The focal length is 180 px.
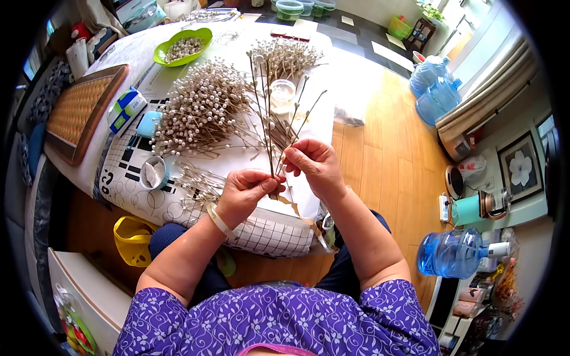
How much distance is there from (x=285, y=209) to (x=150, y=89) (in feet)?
1.982

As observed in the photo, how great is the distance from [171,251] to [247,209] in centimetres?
15.3

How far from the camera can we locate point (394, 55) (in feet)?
4.362

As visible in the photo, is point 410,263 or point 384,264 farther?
point 410,263

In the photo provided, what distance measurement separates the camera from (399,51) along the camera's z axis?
143.2 centimetres

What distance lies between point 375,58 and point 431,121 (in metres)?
0.784

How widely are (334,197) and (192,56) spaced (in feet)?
2.110

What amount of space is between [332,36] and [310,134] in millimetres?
1530

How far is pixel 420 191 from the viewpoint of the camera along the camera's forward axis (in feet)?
2.907

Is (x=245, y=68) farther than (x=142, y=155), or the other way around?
(x=245, y=68)

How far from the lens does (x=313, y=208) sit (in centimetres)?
41.9

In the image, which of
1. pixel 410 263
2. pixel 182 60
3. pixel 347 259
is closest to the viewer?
pixel 347 259

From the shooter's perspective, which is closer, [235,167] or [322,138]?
[235,167]

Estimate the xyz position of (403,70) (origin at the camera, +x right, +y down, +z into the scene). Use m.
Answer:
(1.238, -1.067, 1.307)

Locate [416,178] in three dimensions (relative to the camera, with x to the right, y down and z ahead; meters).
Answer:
(0.845, 0.020, 0.909)

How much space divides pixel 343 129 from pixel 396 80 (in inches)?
34.71

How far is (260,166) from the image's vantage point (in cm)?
42.3

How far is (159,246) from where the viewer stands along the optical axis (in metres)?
0.284

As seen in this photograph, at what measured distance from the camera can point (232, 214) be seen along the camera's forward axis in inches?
10.57

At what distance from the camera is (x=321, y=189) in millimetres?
281

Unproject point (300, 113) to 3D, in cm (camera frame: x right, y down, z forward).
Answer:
(5.3, -17.0, 47.7)

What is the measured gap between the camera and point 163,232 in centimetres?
30.7

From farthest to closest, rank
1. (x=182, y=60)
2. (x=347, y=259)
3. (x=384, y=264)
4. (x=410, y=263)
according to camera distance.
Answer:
(x=410, y=263)
(x=182, y=60)
(x=347, y=259)
(x=384, y=264)
